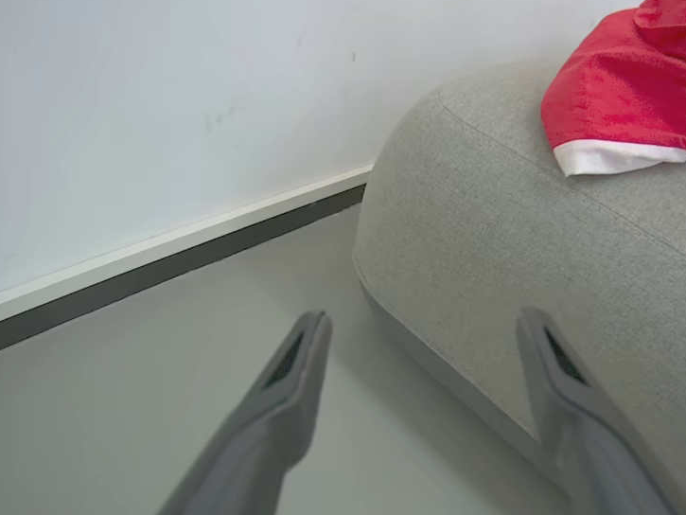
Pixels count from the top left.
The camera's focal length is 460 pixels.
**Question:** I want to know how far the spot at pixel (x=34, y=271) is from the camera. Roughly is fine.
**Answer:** It's about 53 cm away.

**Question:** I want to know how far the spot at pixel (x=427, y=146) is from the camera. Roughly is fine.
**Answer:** It's about 42 cm away.

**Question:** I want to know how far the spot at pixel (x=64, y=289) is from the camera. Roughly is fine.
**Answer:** It's about 55 cm away.

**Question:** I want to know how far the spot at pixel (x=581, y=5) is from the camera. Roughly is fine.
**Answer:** It's about 95 cm away.

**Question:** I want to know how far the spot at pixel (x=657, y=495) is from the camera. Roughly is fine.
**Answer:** It's about 5 cm away.

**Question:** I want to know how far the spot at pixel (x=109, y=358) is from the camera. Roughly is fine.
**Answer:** It's about 55 cm away.

